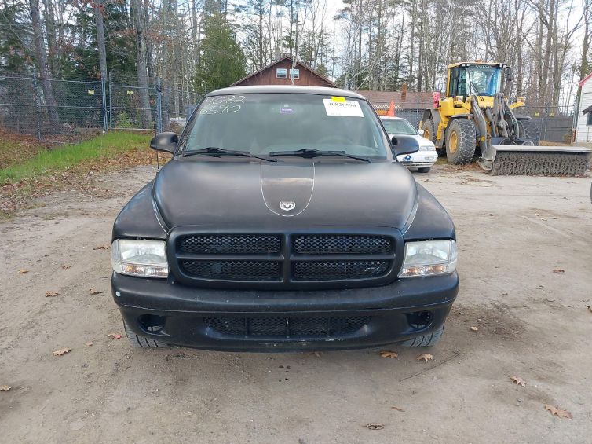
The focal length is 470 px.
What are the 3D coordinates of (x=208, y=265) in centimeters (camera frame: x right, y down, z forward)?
(-47, 23, 255)

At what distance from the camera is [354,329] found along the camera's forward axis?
262 cm

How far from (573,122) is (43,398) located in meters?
35.4

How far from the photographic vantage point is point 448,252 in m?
2.71

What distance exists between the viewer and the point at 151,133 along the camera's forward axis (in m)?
19.7

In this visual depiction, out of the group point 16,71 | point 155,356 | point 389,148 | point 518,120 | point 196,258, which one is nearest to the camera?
point 196,258

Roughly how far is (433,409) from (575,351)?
137cm

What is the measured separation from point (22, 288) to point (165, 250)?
8.55ft

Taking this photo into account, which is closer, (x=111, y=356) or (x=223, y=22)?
(x=111, y=356)

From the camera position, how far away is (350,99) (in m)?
4.24

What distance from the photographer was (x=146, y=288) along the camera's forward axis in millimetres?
2541

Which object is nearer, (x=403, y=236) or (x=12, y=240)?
(x=403, y=236)

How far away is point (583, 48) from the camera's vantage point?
38.5 m

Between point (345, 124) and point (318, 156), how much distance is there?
1.93 feet

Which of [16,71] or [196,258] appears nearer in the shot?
[196,258]

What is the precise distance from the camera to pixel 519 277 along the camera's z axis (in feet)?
15.6

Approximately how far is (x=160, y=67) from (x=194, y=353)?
110ft

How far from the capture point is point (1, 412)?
257 cm

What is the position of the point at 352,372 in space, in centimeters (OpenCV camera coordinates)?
(36, 95, 298)

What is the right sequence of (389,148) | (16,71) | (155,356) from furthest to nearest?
(16,71) > (389,148) > (155,356)

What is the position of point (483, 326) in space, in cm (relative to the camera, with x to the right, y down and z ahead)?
(145, 81, 363)

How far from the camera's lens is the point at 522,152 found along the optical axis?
41.9 feet

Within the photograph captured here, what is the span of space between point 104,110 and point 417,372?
18010 millimetres
